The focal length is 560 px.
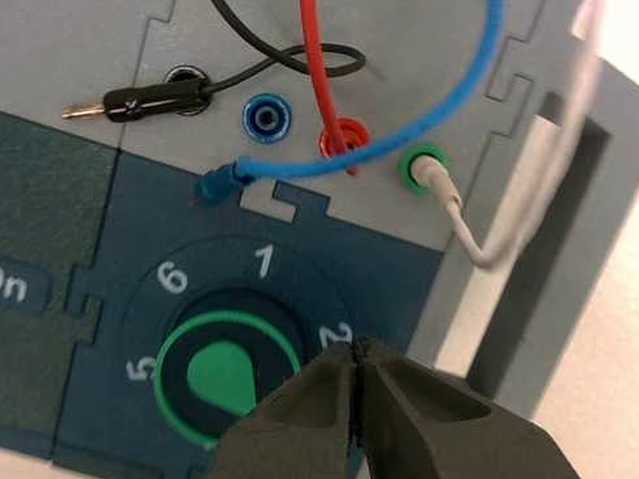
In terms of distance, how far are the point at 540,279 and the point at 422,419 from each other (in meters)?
0.10

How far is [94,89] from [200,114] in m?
0.03

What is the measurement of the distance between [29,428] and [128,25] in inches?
5.24

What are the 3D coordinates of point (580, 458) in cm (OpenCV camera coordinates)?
(13.5, 11.4, 28.3)

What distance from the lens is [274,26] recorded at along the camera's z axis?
0.507 feet

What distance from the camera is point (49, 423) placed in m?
0.18

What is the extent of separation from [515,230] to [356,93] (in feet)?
0.22

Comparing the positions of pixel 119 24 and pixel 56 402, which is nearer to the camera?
pixel 119 24

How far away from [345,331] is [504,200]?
0.06m

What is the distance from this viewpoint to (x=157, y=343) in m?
0.17

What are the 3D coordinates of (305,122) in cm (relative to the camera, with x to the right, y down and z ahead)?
(-0.4, -3.3, 16.0)

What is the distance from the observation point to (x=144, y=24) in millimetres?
155

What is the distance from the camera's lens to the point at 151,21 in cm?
15.4

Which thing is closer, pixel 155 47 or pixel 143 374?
pixel 155 47

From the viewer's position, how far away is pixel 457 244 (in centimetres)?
16.8

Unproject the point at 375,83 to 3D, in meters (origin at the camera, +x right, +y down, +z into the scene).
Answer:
(0.016, -0.044, 0.158)

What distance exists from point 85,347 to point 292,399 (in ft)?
0.35

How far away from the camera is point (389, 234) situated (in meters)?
0.17

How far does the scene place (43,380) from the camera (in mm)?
179

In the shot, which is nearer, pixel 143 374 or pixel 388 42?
pixel 388 42

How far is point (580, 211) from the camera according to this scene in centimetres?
16.6
